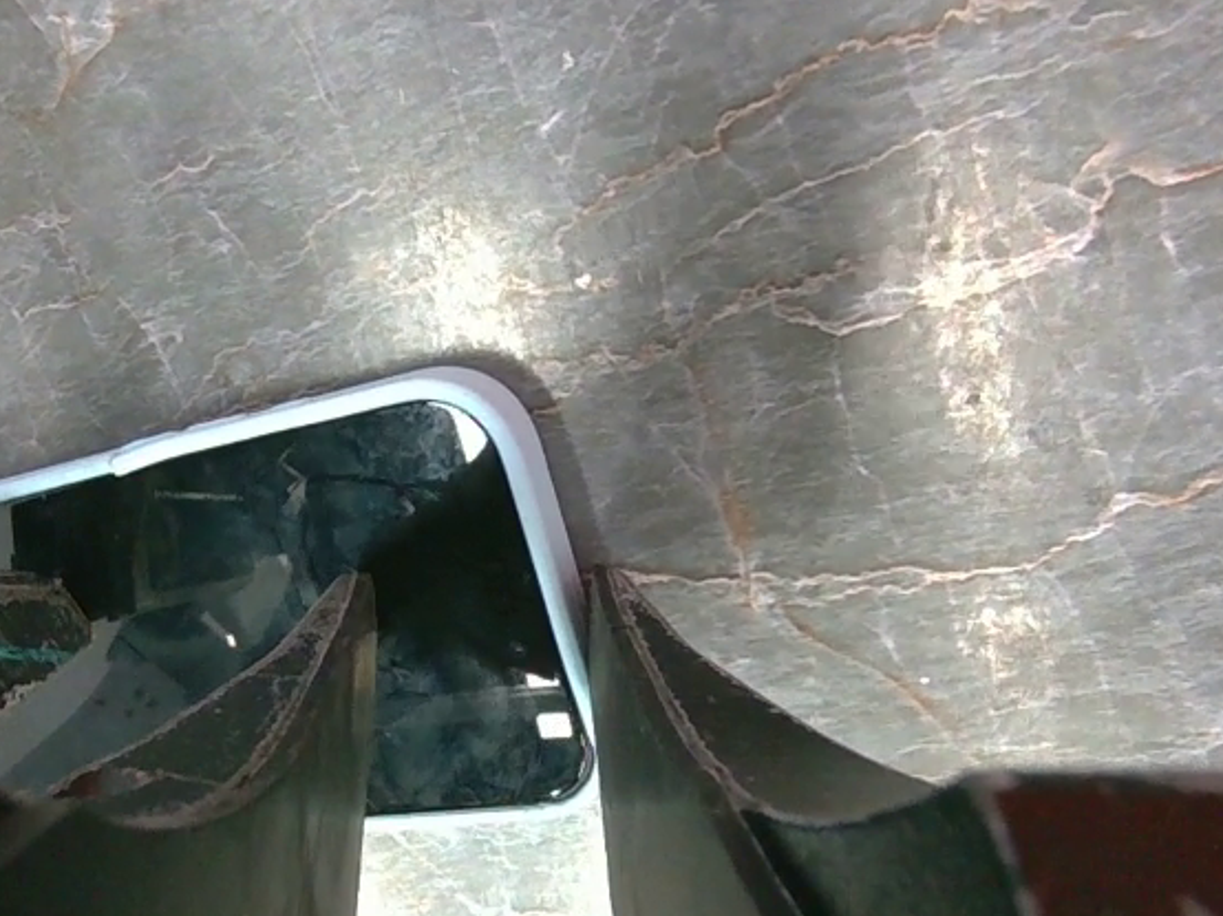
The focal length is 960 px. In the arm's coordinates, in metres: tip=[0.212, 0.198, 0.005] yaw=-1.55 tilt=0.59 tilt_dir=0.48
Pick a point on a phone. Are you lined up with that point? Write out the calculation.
Phone: pixel (378, 480)
Going straight down, the gripper lands at: (486, 587)
Error right in the image ≈ -0.018 m
Error up in the image ≈ 0.016 m
Image right, in the arm's axes = (cos(yaw), sin(yaw)) = (cos(-1.55), sin(-1.55)) = (0.021, -1.000)
Image up, in the arm's axes = (-sin(yaw), cos(yaw)) = (1.000, 0.021)
Move = error right * image right + error up * image up = -0.018 * (0.021, -1.000) + 0.016 * (1.000, 0.021) = (0.016, 0.018) m
Target = tip + move = (0.212, 0.198) + (0.016, 0.018) = (0.228, 0.216) m
Distance to move = sqrt(0.016^2 + 0.018^2) = 0.024 m
Lined up (within 0.02 m)? 0.024 >= 0.02, so no
